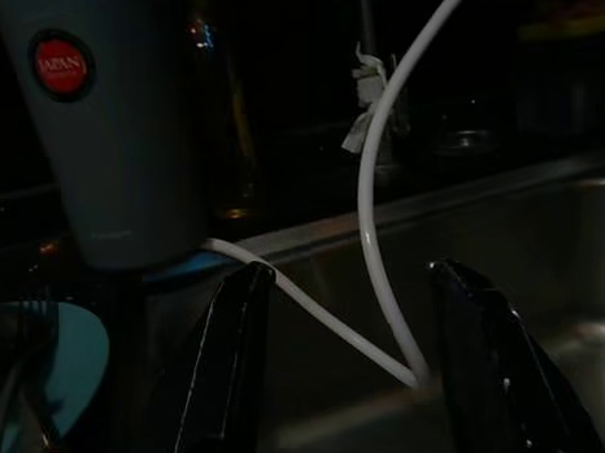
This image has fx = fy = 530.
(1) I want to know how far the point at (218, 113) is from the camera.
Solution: Somewhere near 17.6 inches.
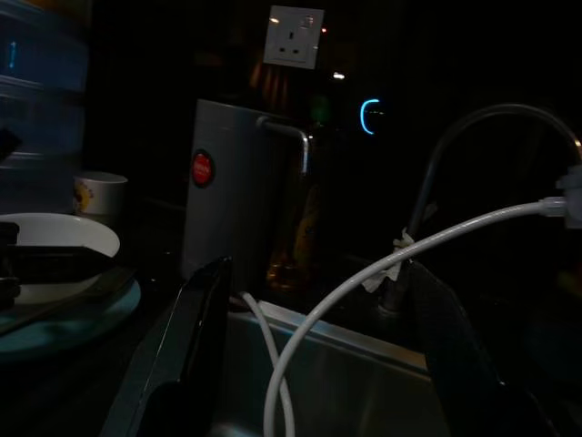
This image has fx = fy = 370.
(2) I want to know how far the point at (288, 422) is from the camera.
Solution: Somewhere near 16.7 inches.
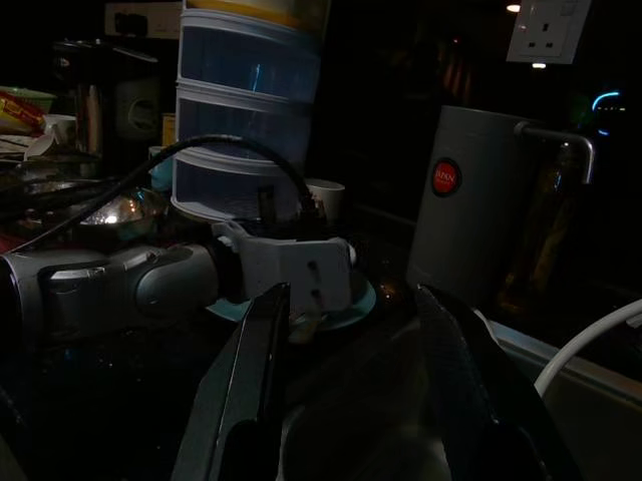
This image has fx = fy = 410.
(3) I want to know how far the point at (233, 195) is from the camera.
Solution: Somewhere near 25.1 inches.
